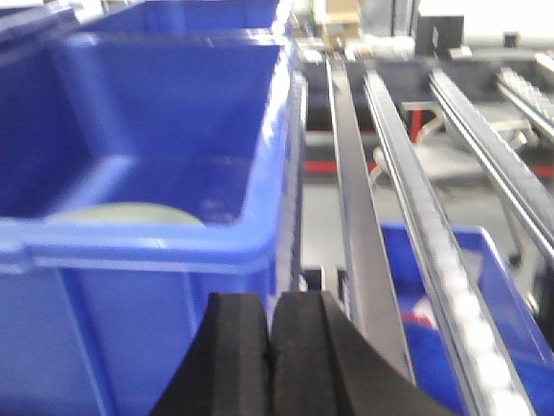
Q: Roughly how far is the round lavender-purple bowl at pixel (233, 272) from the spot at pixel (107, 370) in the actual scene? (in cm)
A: No round lavender-purple bowl in view, so I can't say.
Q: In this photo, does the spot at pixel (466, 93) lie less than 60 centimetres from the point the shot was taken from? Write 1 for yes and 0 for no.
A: 0
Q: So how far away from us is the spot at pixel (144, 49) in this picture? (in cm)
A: The camera depth at the spot at pixel (144, 49) is 62.8 centimetres.
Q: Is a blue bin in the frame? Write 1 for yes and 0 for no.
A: 1
